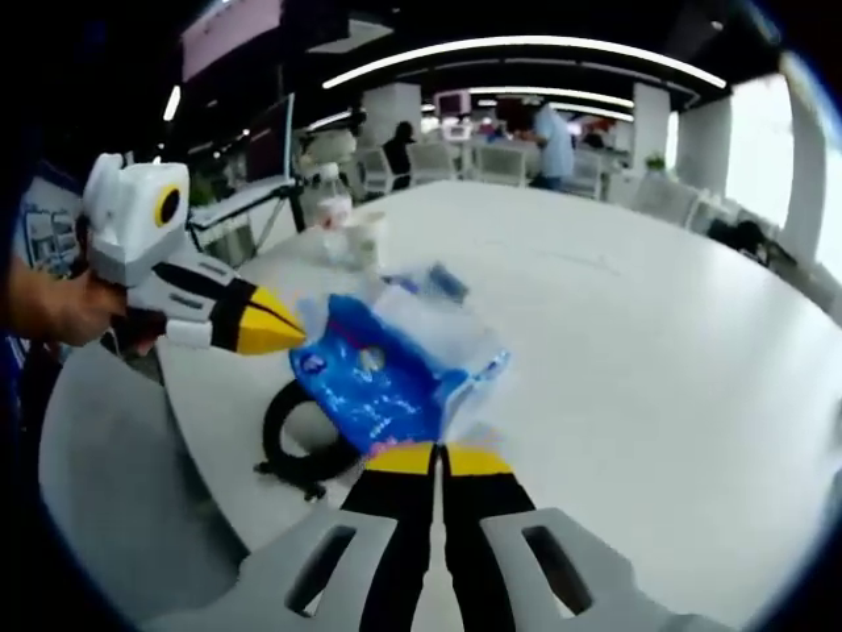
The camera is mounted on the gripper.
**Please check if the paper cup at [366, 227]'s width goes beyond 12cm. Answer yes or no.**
no

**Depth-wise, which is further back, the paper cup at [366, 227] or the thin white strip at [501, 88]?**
the thin white strip

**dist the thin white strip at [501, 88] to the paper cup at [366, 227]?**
224.8in

